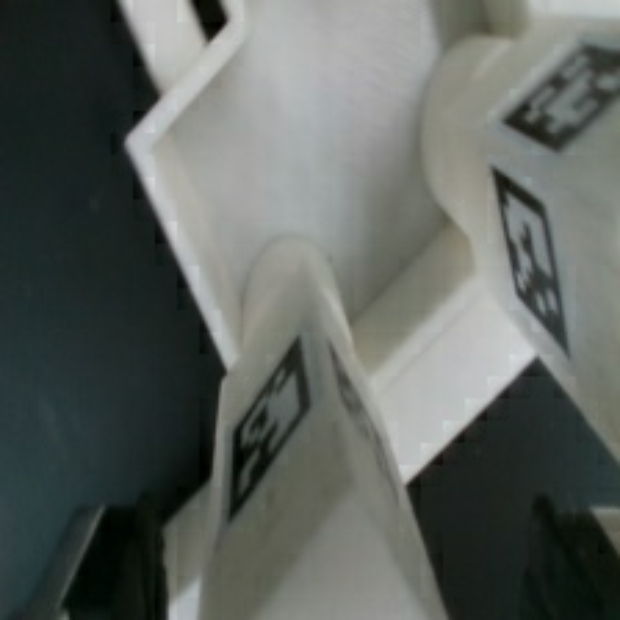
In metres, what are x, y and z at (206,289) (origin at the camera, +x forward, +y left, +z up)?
(0.116, 0.029, 0.002)

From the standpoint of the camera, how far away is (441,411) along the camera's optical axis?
133 millimetres

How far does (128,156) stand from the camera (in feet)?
0.442

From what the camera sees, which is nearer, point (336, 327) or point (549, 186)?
point (549, 186)

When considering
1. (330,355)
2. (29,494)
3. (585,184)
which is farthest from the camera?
(29,494)

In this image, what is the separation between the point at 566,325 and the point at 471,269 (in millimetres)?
46

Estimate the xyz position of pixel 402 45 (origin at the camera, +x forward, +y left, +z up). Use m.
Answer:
(0.137, -0.028, 0.045)

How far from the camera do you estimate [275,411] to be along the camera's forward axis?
0.088m

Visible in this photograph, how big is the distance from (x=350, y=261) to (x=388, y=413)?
0.033 m

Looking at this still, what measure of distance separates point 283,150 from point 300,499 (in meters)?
0.084

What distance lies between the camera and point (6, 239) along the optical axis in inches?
5.32

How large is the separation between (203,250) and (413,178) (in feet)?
0.229

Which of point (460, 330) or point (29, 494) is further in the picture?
point (29, 494)

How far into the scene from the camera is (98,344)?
14.5 centimetres

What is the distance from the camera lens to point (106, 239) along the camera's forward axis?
0.139m

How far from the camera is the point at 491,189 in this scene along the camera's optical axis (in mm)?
101

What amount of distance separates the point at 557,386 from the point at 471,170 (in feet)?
0.302

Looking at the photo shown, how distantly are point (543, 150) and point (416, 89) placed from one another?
0.209 ft

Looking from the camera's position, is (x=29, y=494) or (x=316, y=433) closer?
(x=316, y=433)

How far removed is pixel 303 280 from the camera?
118mm

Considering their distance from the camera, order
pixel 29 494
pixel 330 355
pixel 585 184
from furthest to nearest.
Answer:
pixel 29 494 → pixel 330 355 → pixel 585 184

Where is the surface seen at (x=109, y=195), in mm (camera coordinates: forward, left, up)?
(136, 64, 19)

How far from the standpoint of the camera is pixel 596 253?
0.067 meters
